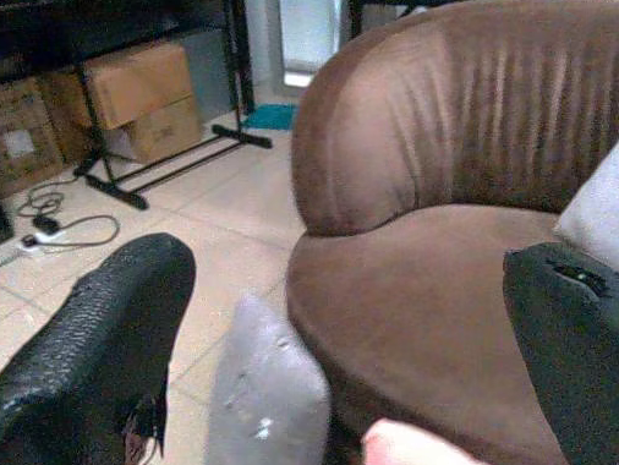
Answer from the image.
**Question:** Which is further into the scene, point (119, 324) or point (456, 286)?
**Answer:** point (456, 286)

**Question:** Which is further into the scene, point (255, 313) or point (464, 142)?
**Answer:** point (464, 142)

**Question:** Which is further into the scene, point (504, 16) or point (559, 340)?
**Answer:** point (504, 16)

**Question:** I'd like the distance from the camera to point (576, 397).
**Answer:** 3.0 inches

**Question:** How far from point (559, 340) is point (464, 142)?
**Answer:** 35.9 inches

